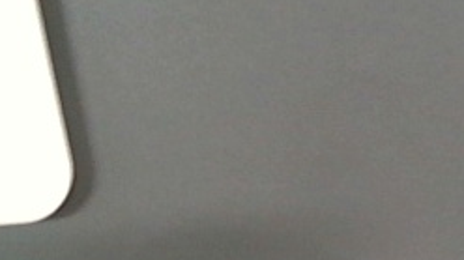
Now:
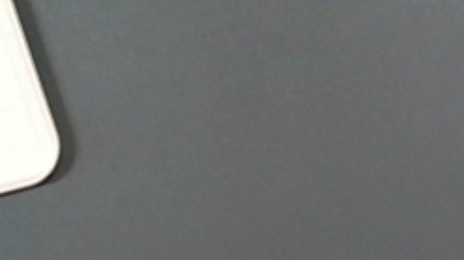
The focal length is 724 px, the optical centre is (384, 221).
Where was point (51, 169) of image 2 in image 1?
[62, 201]
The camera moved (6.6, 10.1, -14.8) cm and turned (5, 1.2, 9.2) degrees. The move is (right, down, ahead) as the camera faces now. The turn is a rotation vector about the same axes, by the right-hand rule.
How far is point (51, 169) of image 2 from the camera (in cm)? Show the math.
Same point in image 1: (62, 201)
Lens distortion: small
With the camera's turn undone = (62, 201) rotated by (-5, -1.2, -9.2) degrees = (48, 318)
Disparity in y = 318 - 169 = 149 px
Pixels from centre = 318 - 221 = 97 px
Depth = (focal length · move down - pixels from centre · move ahead) / disparity = (724 · 10.1 - 97 · (-14.8)) / 149 = (7312.4 - (-1435.6)) / 149 = 8748 / 149 = 58.7 cm
